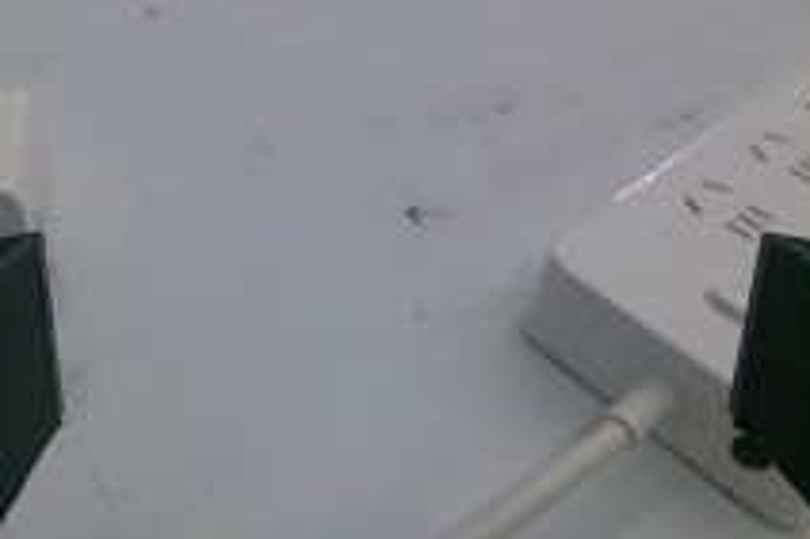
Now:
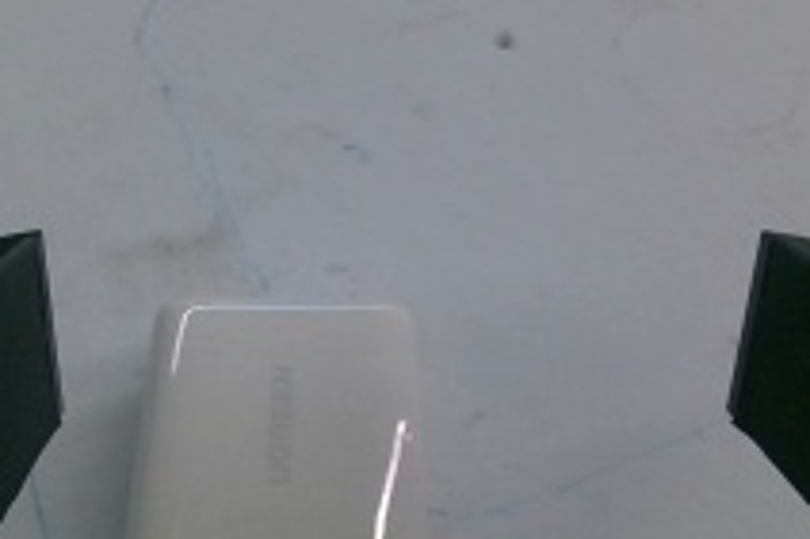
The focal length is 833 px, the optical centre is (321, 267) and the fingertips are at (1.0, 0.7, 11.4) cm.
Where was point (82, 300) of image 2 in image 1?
out of view
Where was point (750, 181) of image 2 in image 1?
[297, 74]
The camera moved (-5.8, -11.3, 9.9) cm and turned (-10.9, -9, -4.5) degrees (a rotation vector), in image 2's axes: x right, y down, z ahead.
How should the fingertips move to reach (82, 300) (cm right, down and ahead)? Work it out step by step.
In image 1: out of view, so can't triangulate
Depth ≈ 17.8 cm
Right of the camera = (x - centre x) · depth / focal length = (82 - 321) · 17.8 / 833 = -5.1 cm
Down from the camera = (y - centre y) · depth / focal length = (300 - 267) · 17.8 / 833 = 0.7 cm
Offset = (right, down, depth) - fingertips = (-5.1, 0.7, 17.8) - (1.0, 0.7, 11.4) = (-6.1, 0.0, 6.4) cm
Between the fingers? no
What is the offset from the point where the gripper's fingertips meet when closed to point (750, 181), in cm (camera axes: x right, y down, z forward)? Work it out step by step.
In image 1: (297, 74)
Lens distortion: small
Corrected for the turn = (297, 74) rotated by (10.9, 9, 4.5) degrees = (455, -102)
Parallax in x = 455 - 750 = -295 px
Pixels from centre = 455 - 321 = 134 px
Depth = (focal length · move right - pixels from centre · move ahead) / parallax = (833 · (-5.8) - 134 · 9.9) / (-295) = (-4831.4 - 1326.6) / (-295) = -6158 / (-295) = 20.9 cm
Right of the camera = (x - centre x) · depth / focal length = (750 - 321) · 20.9 / 833 = 10.8 cm
Down from the camera = (y - centre y) · depth / focal length = (181 - 267) · 20.9 / 833 = -2.2 cm
Offset = (right, down, depth) - fingertips = (10.8, -2.2, 20.9) - (1.0, 0.7, 11.4) = (9.8, -2.9, 9.5) cm
Between the fingers? no
